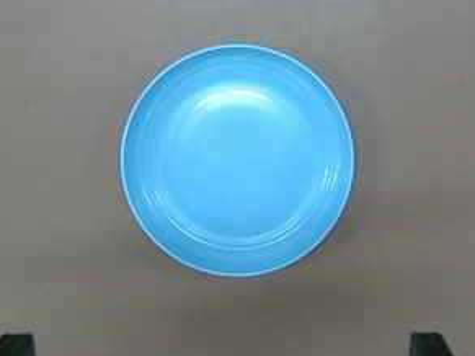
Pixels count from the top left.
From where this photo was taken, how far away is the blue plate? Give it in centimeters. 55.4 centimeters
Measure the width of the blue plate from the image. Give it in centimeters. 19.8 centimeters
